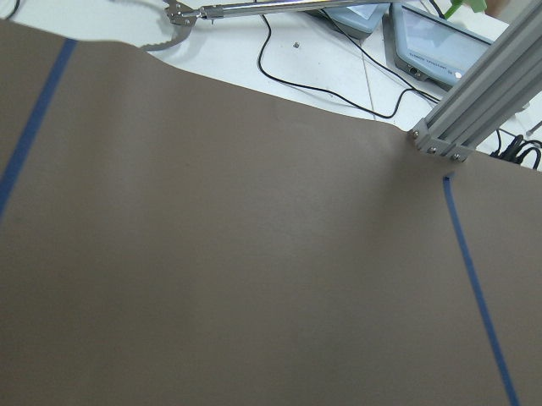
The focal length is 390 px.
[request] Compute the depth of the point at 71,300 in camera coordinates. I need it in centimetres.
[reply] About 24.9 cm.
[request] What distance separates the point at 102,116 from the camera, in centimetres?
[reply] About 33.0 cm.
[request] How far is it from the point at 71,300 over to the point at 450,254, in centimetres?
[reply] About 32.9 cm.
